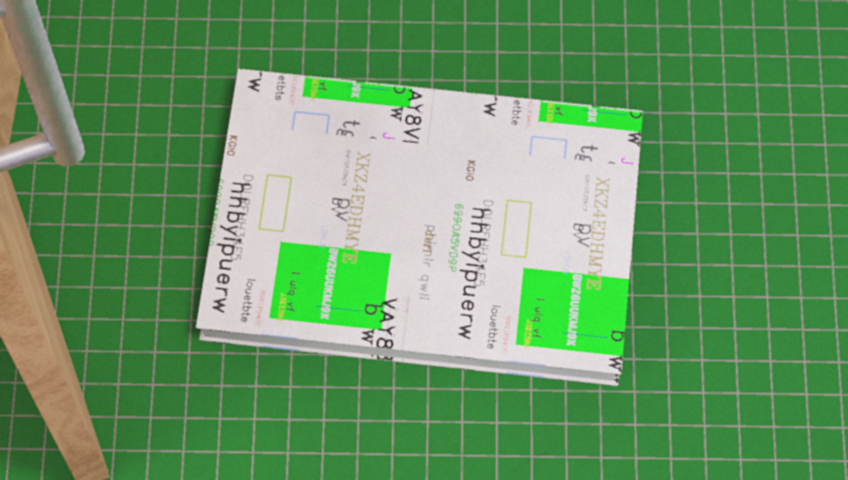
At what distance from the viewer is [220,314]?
97.0 centimetres

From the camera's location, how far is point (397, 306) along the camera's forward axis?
3.189 feet

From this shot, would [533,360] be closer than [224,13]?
Yes

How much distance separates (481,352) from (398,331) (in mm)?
38

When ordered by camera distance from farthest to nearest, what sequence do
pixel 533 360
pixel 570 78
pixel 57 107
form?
pixel 570 78 → pixel 533 360 → pixel 57 107

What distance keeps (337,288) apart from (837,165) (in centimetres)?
24.5

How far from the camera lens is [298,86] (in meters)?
1.014

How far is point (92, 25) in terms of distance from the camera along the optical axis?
1.044m

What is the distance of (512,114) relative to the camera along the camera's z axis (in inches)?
39.71

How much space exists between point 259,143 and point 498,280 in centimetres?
12.9

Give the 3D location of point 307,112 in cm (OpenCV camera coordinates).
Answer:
(-5.4, -6.0, 100.8)

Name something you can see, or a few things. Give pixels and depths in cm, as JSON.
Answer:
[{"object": "book", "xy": [424, 227], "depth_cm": 98.7}]

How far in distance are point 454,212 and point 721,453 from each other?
0.534 feet

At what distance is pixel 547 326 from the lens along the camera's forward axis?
3.178 feet

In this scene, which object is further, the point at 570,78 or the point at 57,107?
the point at 570,78

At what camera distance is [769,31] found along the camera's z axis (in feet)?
3.429

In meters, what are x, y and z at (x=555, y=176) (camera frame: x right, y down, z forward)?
(0.061, -0.029, 0.997)

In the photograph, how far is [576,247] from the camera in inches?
38.72
